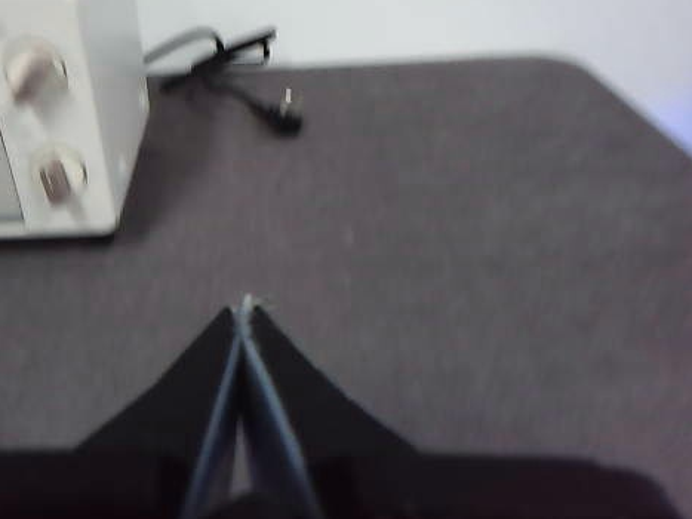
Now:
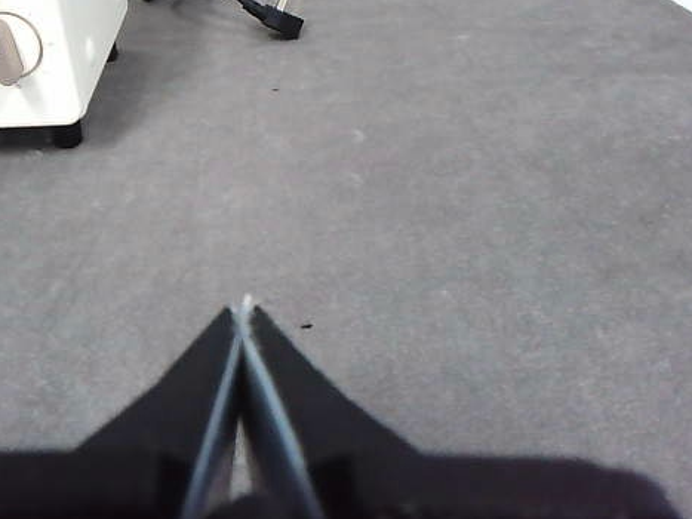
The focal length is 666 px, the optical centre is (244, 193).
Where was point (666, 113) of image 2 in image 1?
[610, 219]
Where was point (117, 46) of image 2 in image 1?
[141, 148]
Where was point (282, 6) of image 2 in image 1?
[283, 111]
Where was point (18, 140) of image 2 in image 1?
[58, 238]
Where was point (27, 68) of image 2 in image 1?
[73, 188]
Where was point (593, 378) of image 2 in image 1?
hidden
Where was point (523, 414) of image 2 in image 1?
hidden
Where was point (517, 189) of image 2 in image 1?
[480, 292]
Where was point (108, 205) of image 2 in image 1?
[139, 303]
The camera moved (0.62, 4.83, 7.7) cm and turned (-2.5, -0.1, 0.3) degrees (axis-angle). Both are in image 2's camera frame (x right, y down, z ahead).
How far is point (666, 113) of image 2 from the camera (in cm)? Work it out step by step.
Match in image 1: (610, 219)
Lens distortion: small
Without the rotation = (610, 219) rotated by (2.5, 0.1, -0.3) degrees = (611, 188)
Shift in y = 188 - 113 = 75 px
Pixels from centre = 188 - 193 = -5 px
Depth = (focal length * move down - pixels from centre * move ahead) / shift = (666 * 4.83 - (-5) * 7.7) / 75 = (3216.78 - (-38.5)) / 75 = 3255.28 / 75 = 43.4 cm
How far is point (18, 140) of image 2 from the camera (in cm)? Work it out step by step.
Match in image 1: (58, 238)
Lens distortion: small
Without the rotation = (58, 238) rotated by (2.5, 0.1, -0.3) degrees = (60, 210)
Shift in y = 210 - 140 = 70 px
Pixels from centre = 210 - 193 = 17 px
Depth = (focal length * move down - pixels from centre * move ahead) / shift = (666 * 4.83 - 17 * 7.7) / 70 = (3216.78 - 130.9) / 70 = 3085.88 / 70 = 44.1 cm
